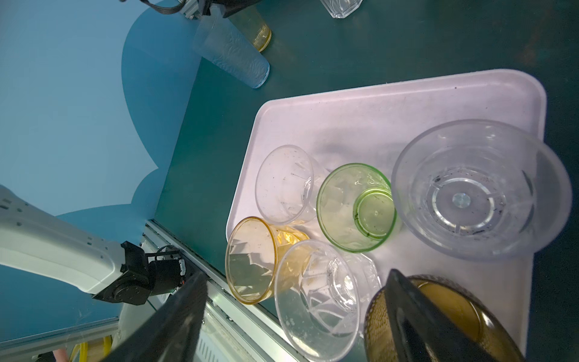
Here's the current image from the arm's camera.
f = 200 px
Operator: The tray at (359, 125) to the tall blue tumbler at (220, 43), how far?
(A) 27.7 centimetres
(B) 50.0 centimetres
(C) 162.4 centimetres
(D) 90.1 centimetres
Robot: A
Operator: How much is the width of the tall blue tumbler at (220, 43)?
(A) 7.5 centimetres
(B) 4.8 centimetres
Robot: A
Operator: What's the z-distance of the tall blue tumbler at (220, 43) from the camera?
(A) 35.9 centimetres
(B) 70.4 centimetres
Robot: A
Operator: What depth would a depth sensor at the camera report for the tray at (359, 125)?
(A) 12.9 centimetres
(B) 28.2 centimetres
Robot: B
